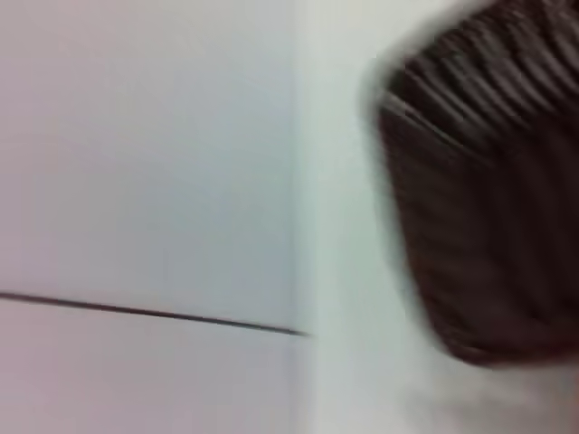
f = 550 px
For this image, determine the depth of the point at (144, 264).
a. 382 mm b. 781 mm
a.
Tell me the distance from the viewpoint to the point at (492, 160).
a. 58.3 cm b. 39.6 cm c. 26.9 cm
b.
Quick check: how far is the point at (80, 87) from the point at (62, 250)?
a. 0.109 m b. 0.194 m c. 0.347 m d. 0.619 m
a.
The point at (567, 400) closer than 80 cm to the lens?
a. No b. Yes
b.
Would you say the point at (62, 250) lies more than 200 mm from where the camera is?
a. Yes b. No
a.
